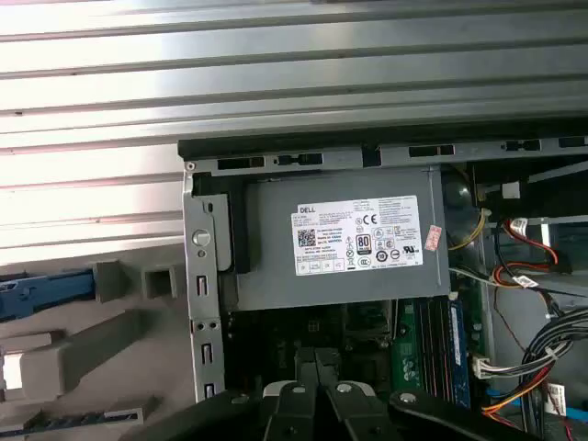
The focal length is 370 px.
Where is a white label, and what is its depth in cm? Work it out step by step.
Location: (360, 234)
Endpoints: (293, 240), (419, 229)
Apparent size = sqrt((419 - 293)^2 + (240 - 229)^2) = 126 px
True size ≈ 7.7 cm
Depth = focal length * true size / apparent size = 370 * 7.7 / 126 = 22.6 cm
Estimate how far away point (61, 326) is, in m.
0.361
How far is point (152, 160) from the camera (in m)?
0.379
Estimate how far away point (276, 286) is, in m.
0.218
